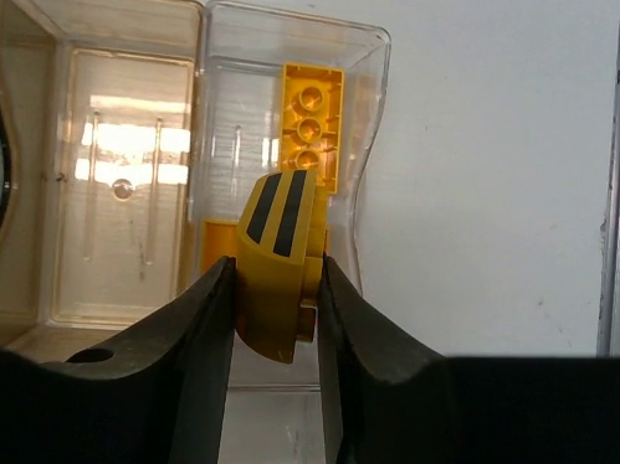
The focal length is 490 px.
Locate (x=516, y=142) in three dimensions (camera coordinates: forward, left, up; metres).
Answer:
(0.291, -0.123, 0.054)

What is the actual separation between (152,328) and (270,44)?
0.176m

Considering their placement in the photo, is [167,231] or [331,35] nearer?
[331,35]

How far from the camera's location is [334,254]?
23.6 centimetres

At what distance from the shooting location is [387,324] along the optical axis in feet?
0.312

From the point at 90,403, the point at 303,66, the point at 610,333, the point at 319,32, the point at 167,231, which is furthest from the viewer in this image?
the point at 610,333

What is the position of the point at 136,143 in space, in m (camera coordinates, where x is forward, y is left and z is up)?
(0.252, 0.092, 0.047)

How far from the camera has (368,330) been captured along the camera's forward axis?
0.297ft

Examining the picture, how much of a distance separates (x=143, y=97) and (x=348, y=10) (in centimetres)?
12.2

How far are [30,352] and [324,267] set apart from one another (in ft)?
0.583

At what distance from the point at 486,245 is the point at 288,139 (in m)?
0.136

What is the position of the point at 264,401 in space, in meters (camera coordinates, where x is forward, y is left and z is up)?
(0.276, 0.026, -0.095)

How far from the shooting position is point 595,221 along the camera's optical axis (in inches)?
11.97

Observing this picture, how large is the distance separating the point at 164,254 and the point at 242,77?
0.342 feet

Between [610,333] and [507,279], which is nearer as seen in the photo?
[507,279]

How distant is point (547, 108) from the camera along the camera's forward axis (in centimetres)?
29.3

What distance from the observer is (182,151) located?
256mm

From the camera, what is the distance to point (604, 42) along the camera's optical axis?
0.296 meters

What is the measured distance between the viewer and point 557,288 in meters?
0.302

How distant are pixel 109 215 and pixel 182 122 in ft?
0.204

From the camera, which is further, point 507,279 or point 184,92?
point 507,279

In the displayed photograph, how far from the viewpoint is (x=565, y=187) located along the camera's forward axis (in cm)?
29.9

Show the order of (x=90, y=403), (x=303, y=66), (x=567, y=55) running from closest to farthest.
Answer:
(x=90, y=403) → (x=303, y=66) → (x=567, y=55)
